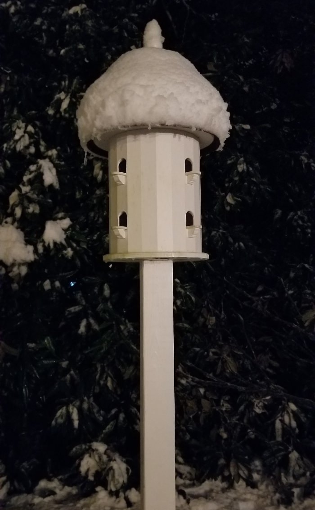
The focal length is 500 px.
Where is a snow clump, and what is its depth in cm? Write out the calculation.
Location: (151, 95)
Opposite edges: (84, 95), (218, 94)
Size in the image = √((218 - 84)² + (95 - 94)²) = 134 px
Physical size ≈ 38.4 cm
Depth = focal length · physical size / size in the image = 500 · 38.4 / 134 = 143.3 cm
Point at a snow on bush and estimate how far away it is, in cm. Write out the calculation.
Location: (55, 232)
Opposite edges: (45, 244), (67, 218)
Size in the image = √((67 - 45)² + (244 - 218)²) = 34 px
Physical size ≈ 12.4 cm
Depth = focal length · physical size / size in the image = 500 · 12.4 / 34 = 182.4 cm
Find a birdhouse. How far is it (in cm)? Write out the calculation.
Location: (152, 148)
Opposite edges: (150, 22), (156, 258)
Size in the image = √((156 - 150)² + (258 - 22)²) = 236 px
Physical size ≈ 68.8 cm
Depth = focal length · physical size / size in the image = 500 · 68.8 / 236 = 145.8 cm
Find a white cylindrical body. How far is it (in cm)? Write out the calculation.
Location: (154, 195)
Opposite edges: (153, 129), (155, 258)
Size in the image = √((155 - 153)² + (258 - 129)²) = 129 px
Physical size ≈ 37.5 cm
Depth = focal length · physical size / size in the image = 500 · 37.5 / 129 = 145.3 cm
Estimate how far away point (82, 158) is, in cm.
183.4
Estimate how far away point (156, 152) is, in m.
1.435
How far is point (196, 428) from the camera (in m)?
1.820
